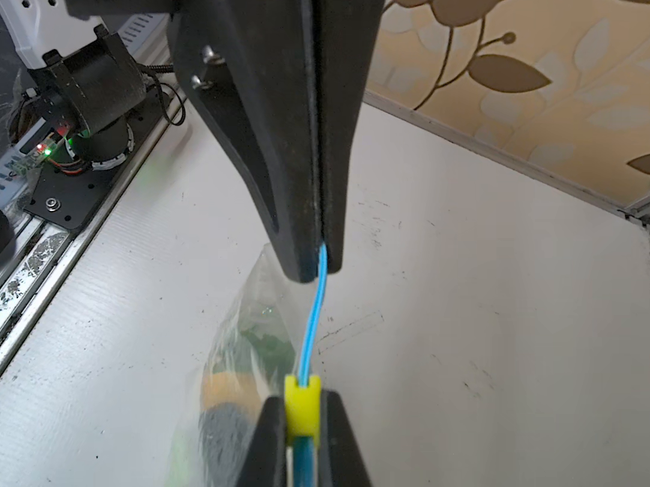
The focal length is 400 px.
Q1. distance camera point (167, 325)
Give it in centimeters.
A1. 40.9 centimeters

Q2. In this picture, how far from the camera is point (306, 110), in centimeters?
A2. 9.5 centimeters

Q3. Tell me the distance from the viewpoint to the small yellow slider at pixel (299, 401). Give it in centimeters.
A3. 9.5 centimeters

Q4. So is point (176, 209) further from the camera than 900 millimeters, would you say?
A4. no

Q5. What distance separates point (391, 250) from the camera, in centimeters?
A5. 51.3 centimeters

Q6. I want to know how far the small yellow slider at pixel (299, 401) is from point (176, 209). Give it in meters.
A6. 0.401 meters

